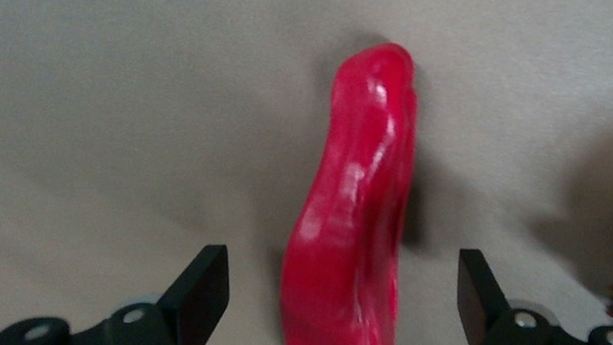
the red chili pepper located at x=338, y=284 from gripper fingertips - 3.0 cm
